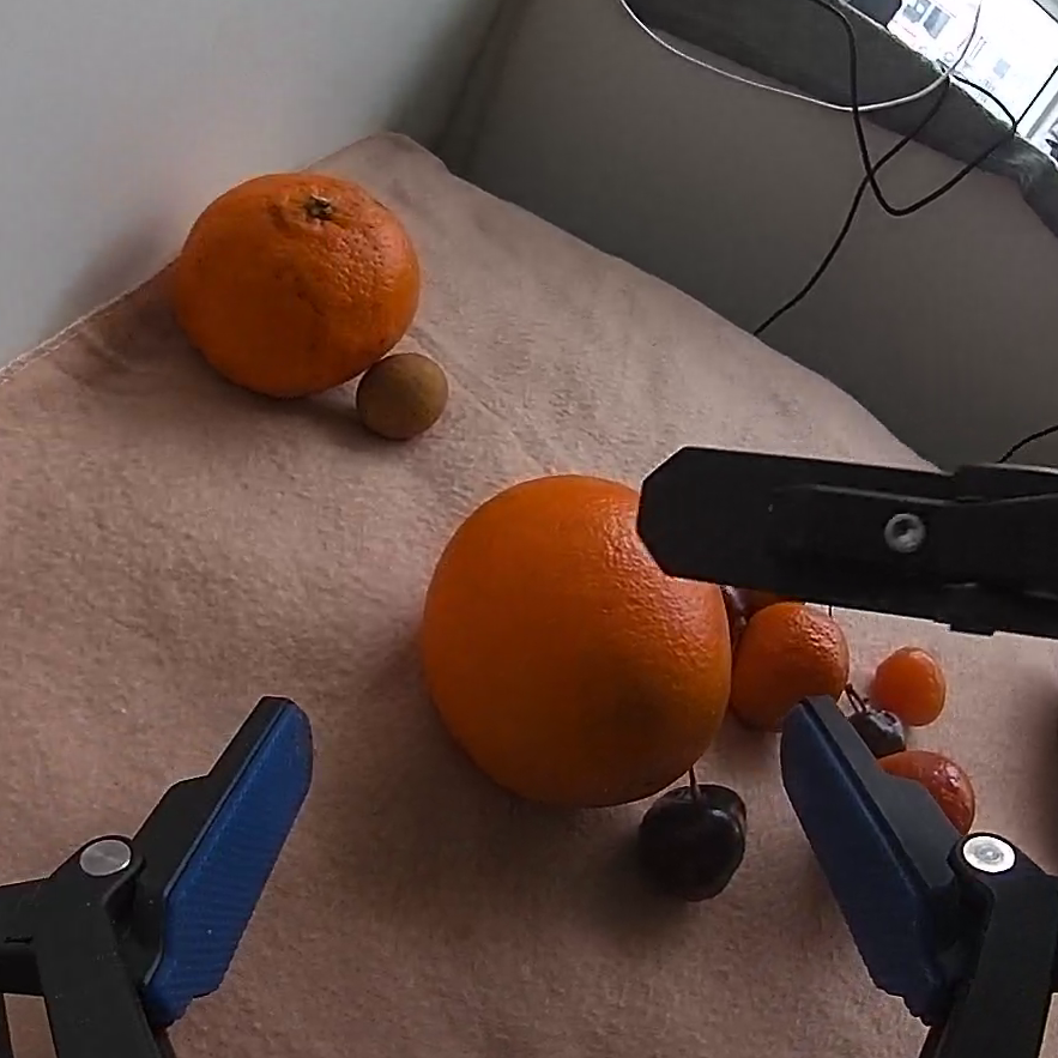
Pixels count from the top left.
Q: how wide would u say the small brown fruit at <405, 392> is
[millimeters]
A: 26 mm
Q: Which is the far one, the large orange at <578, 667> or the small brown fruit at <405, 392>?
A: the small brown fruit
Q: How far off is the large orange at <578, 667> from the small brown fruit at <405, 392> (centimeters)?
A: 10.9 cm
